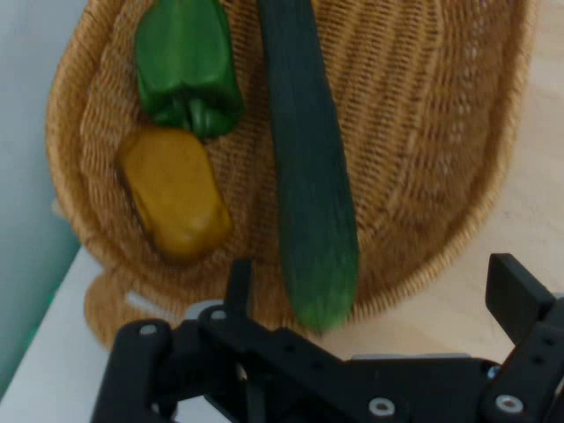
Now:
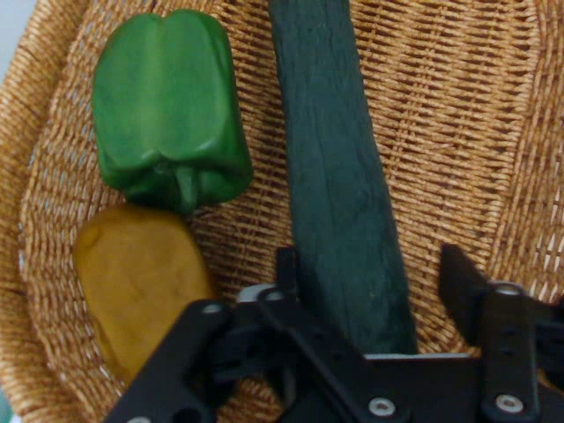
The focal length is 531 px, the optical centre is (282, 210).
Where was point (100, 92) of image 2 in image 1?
[140, 45]
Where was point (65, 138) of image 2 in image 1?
[109, 83]
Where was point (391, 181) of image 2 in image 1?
[341, 121]
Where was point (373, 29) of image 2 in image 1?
[328, 19]
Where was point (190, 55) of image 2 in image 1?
[203, 21]
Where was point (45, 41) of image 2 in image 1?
[101, 10]
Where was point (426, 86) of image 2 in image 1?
[366, 58]
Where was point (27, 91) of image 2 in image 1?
[88, 42]
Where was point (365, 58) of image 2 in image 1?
[323, 39]
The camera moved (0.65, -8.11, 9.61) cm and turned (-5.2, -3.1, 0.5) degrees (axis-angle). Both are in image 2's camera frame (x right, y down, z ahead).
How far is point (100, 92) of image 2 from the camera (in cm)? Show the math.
Same point in image 1: (140, 45)
Lens distortion: small
Without the rotation = (140, 45) rotated by (5.2, 3.1, -0.5) degrees = (165, -6)
Parallax in y = -6 − 92 = -98 px
Pixels from centre = -6 − 210 = -216 px
Depth = (focal length × move down − pixels from centre × move ahead) ÷ parallax = (531 × (-8.11) − (-216) × 9.61) ÷ (-98) = (-4306.41 − (-2075.76)) ÷ (-98) = -2230.65 ÷ (-98) = 22.8 cm
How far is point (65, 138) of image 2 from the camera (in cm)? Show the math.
Same point in image 1: (109, 83)
Lens distortion: small
Without the rotation = (109, 83) rotated by (5.2, 3.1, -0.5) degrees = (135, 35)
Parallax in y = 35 − 138 = -103 px
Pixels from centre = 35 − 210 = -175 px
Depth = (focal length × move down − pixels from centre × move ahead) ÷ parallax = (531 × (-8.11) − (-175) × 9.61) ÷ (-103) = (-4306.41 − (-1681.75)) ÷ (-103) = -2624.66 ÷ (-103) = 25.5 cm
